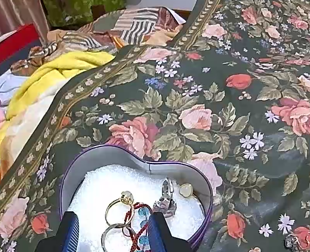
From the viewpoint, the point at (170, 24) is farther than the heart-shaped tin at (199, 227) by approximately 822mm.
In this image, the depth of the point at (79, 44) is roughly 798mm.
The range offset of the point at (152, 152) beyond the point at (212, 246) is 55mm.
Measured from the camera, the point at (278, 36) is 527mm away.
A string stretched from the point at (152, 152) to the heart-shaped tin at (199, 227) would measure 86mm.
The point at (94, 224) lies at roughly 135mm from the camera.
